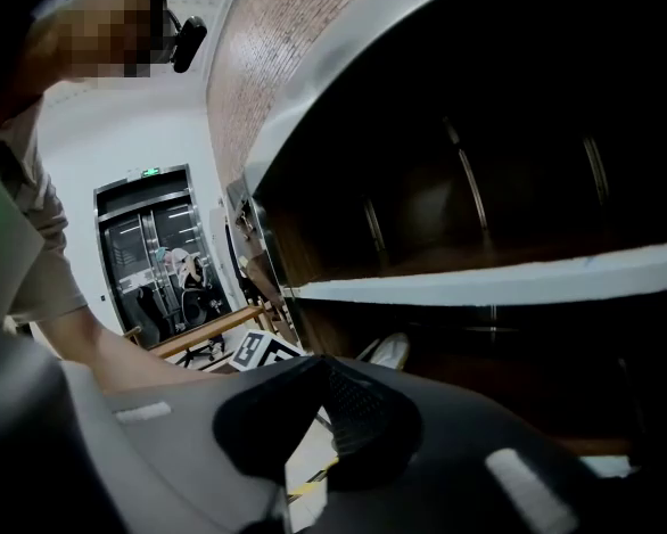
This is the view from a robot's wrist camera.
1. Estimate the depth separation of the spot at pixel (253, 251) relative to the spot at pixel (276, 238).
Close to 18.0 cm.
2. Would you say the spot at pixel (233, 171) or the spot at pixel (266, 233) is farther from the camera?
The spot at pixel (233, 171) is the farther one.
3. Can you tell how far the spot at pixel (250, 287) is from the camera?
About 151.7 cm from the camera.
